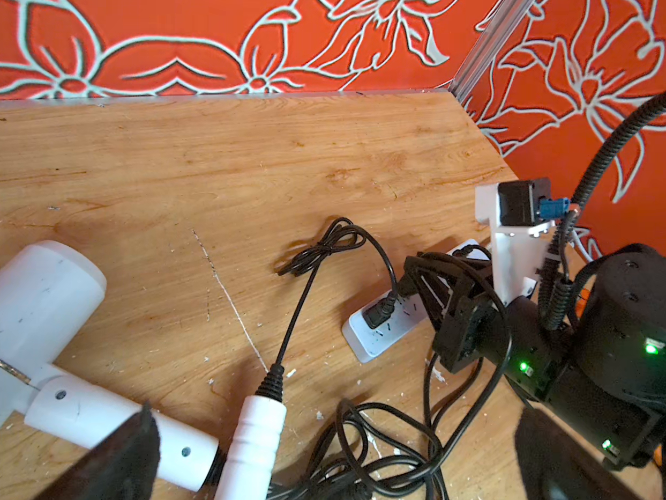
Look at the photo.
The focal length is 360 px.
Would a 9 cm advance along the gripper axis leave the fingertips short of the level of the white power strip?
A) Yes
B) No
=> A
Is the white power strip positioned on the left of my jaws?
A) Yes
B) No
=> B
